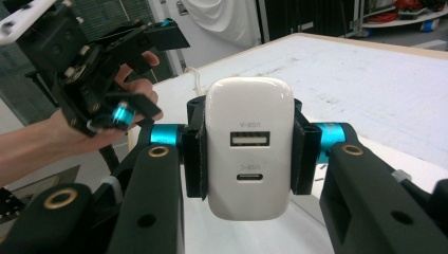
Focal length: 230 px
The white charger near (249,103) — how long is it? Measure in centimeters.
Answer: Best guess, 5.7 centimeters.
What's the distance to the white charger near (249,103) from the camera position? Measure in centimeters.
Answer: About 8.9 centimeters from the camera.
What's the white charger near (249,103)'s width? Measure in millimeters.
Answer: Best guess: 33 millimeters.
